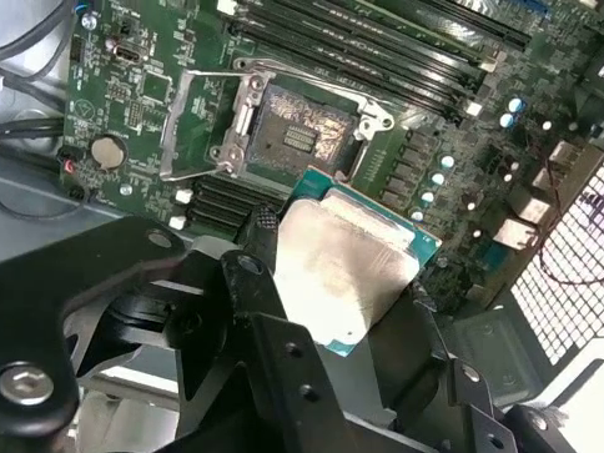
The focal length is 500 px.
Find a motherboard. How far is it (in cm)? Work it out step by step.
Location: (432, 105)
Opposite edges: (61, 156), (545, 156)
Apparent size = 545 - 61 = 484 px
Real size ≈ 30.3 cm
Depth = focal length · real size / apparent size = 500 · 30.3 / 484 = 31.3 cm
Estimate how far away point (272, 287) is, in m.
0.107
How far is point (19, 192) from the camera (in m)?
0.321
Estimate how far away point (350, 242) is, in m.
0.139
